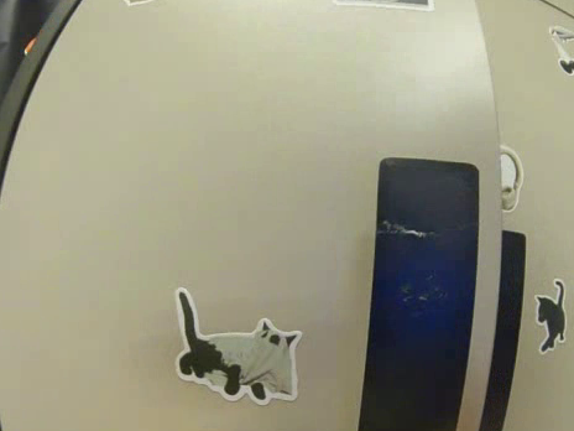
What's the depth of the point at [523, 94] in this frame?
25.4 cm
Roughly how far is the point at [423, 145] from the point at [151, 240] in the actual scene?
11.7 cm
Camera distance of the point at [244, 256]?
15.0 cm
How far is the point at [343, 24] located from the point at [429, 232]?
12.5 cm
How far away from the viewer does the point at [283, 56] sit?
16.7 cm
